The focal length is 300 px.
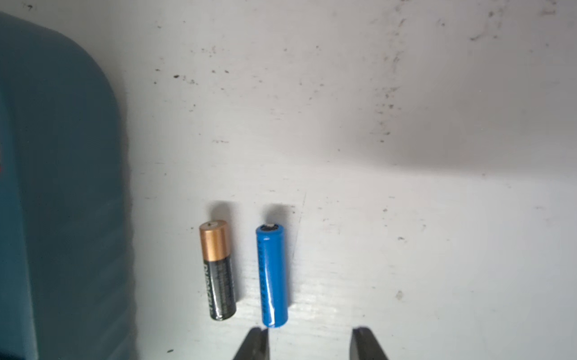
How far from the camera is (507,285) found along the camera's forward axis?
0.141 meters

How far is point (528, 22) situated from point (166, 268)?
0.205m

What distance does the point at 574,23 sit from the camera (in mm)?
115

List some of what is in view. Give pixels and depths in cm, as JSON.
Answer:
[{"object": "black-and-copper battery", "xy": [218, 271], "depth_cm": 15.4}, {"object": "white desk", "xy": [478, 232], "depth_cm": 13.9}, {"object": "blue cylindrical battery", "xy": [273, 276], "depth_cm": 14.9}]

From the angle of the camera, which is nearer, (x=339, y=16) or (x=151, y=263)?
(x=339, y=16)

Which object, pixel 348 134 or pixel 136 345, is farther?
pixel 136 345

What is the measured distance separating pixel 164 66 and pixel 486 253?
17.6cm

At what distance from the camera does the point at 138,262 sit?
0.580ft

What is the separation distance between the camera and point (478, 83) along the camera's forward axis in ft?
0.413

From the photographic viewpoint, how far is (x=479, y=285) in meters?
0.144

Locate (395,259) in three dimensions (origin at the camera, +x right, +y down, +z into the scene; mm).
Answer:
(53, 37, 148)

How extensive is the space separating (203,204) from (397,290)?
10.8 cm

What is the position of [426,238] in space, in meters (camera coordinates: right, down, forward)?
(0.067, 0.026, 0.144)

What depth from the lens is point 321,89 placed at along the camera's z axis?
138mm

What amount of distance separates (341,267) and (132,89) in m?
0.135

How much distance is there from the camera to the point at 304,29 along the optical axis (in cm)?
13.4

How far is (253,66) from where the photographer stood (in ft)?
0.465

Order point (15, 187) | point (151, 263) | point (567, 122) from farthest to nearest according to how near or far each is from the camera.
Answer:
point (151, 263), point (567, 122), point (15, 187)
